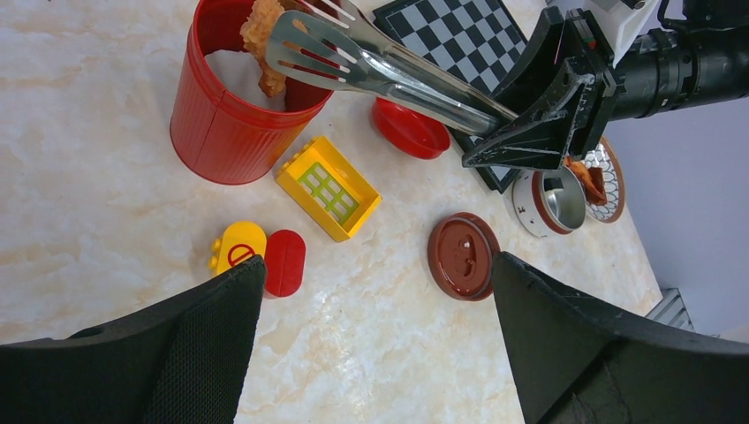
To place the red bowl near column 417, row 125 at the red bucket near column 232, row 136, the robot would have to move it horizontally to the left in the image.
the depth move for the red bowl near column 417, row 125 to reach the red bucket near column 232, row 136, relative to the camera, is closer
